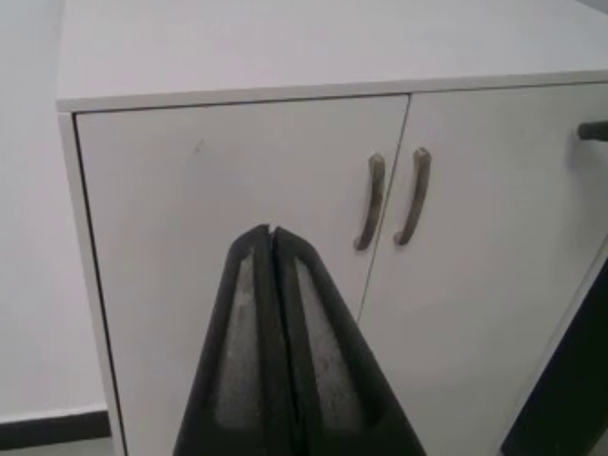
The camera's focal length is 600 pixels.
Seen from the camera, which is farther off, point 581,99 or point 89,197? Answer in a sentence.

Of point 581,99 and point 89,197, the one sitting further away is point 581,99.

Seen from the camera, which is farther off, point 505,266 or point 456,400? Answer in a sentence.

Of point 505,266 and point 456,400, the one sitting further away is point 456,400.

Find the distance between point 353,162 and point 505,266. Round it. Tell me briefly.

From point 353,162 to point 505,266 it is 0.25 metres.

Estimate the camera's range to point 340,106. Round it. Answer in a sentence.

The distance from the camera to point 340,106 comes out to 0.50 metres.

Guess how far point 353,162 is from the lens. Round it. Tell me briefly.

The camera sees point 353,162 at a depth of 0.54 metres.

